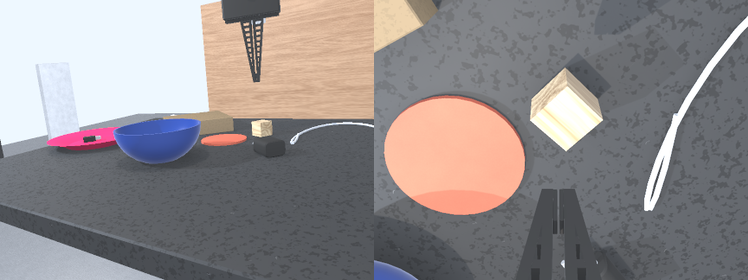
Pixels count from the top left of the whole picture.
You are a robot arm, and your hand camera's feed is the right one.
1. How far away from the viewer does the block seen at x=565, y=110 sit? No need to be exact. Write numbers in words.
Two hundred twenty-four millimetres
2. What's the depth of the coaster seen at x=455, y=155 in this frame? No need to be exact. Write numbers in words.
Two hundred sixty-five millimetres
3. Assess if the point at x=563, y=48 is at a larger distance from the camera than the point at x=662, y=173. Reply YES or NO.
NO
